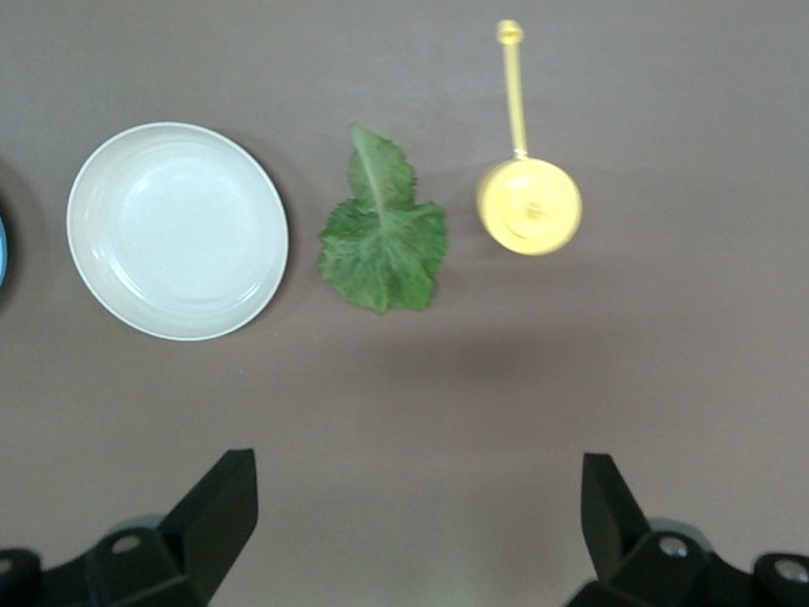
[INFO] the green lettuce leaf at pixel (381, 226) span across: 11.0 cm
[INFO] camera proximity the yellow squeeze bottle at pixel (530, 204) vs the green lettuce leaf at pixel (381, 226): The yellow squeeze bottle
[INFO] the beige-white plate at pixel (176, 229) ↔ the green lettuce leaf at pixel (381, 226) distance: 19.3 cm
